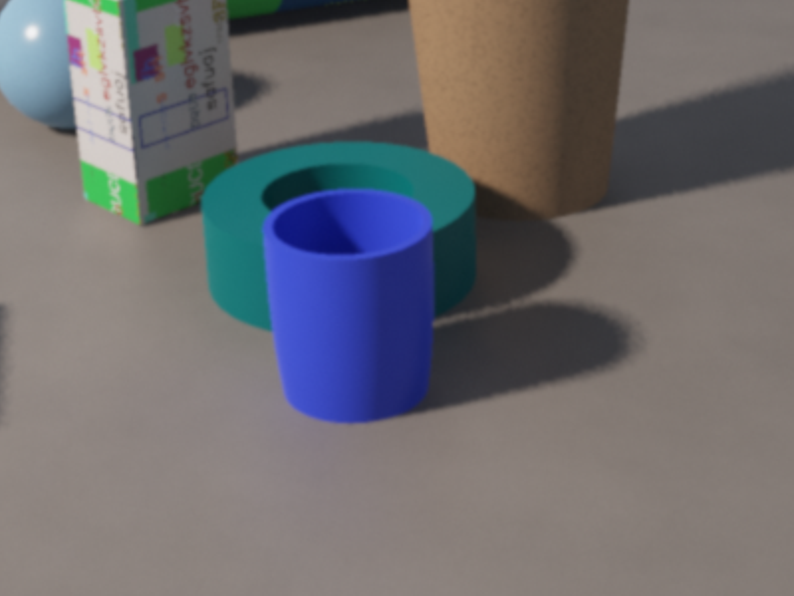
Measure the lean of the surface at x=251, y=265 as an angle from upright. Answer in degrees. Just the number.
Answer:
0
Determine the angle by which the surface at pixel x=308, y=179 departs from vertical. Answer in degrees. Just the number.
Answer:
1
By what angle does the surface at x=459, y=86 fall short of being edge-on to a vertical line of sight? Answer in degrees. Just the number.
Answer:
6
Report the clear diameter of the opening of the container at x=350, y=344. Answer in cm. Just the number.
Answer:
3
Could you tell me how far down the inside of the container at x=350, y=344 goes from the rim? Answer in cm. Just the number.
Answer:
3
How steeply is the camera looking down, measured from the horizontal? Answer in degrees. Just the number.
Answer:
27
